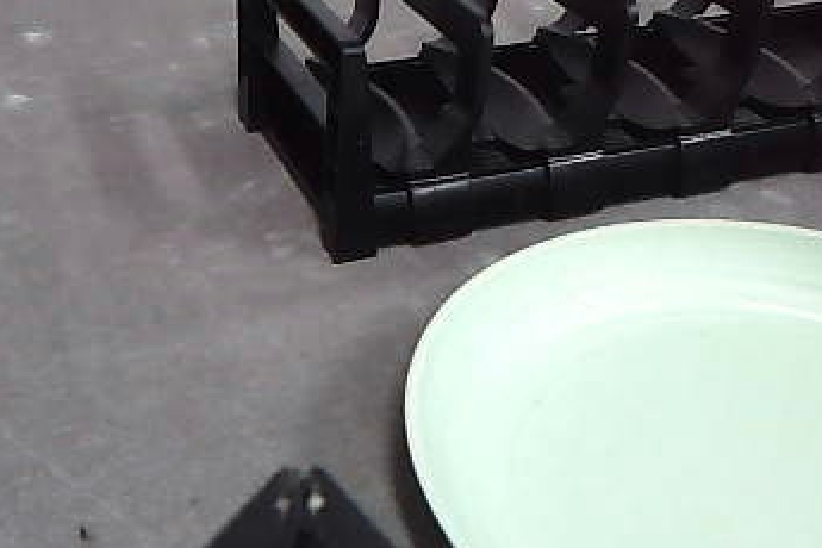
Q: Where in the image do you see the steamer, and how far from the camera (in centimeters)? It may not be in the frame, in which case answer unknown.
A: unknown
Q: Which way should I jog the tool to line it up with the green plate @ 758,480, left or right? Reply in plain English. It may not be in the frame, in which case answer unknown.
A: Confirmed: right.
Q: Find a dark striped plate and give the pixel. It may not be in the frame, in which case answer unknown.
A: unknown
